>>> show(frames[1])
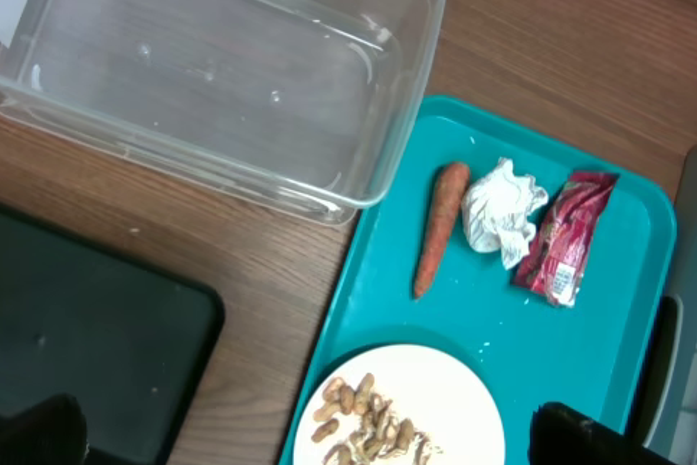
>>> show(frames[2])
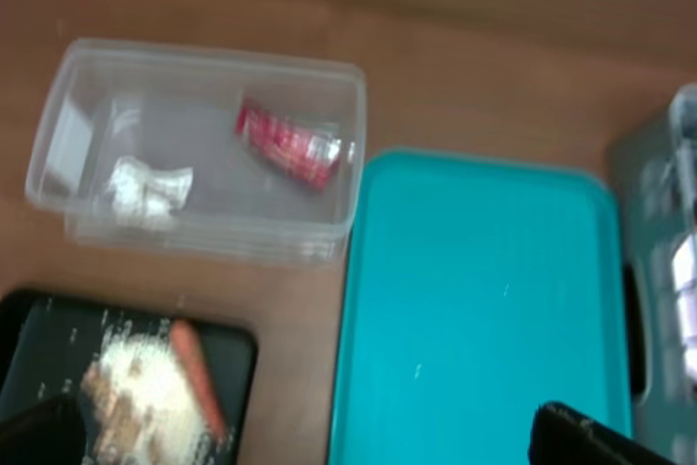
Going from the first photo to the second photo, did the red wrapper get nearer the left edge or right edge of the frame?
left edge

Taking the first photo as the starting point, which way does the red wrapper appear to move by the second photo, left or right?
left

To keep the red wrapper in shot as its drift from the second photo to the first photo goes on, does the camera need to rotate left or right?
right

